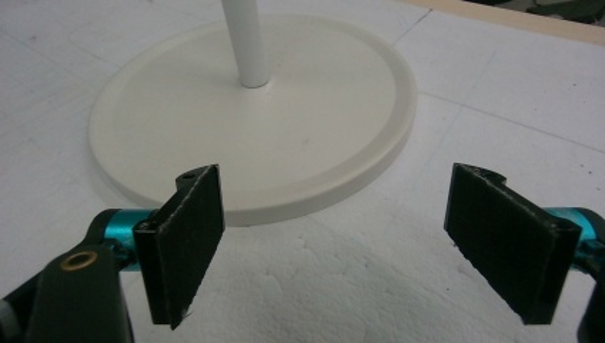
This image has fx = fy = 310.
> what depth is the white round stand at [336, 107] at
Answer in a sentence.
Looking through the camera, the white round stand at [336, 107] is about 18.3 cm away.
